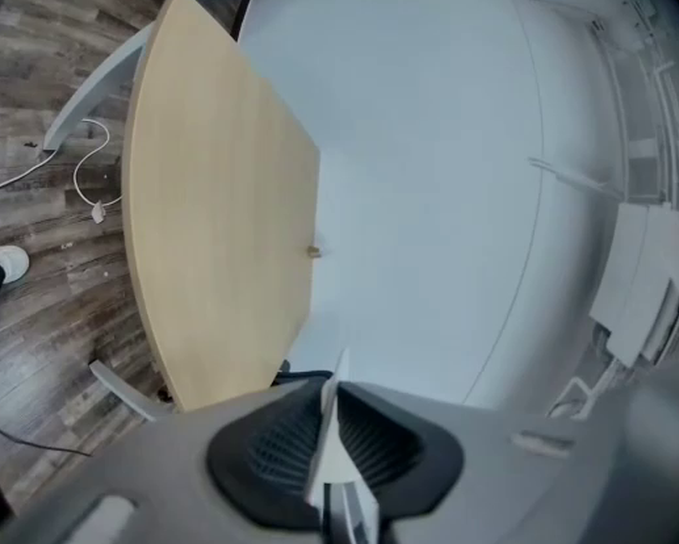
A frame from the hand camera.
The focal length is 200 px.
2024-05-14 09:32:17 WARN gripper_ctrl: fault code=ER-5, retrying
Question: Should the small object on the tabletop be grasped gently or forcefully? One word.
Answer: Gently

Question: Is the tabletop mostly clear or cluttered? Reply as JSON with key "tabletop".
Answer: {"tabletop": "clear"}

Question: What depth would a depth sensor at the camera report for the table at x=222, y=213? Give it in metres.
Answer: It's roughly 0.4m from the lens.

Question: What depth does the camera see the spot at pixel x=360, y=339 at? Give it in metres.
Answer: About 1.3m.

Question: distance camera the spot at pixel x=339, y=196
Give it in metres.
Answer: Roughly 1.1m from the viewpoint.

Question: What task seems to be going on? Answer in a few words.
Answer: Reaching toward a small object on a table

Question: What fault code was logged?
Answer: The logged fault code was ER-5.

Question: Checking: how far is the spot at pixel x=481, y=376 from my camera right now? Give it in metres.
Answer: Roughly 1.3m.

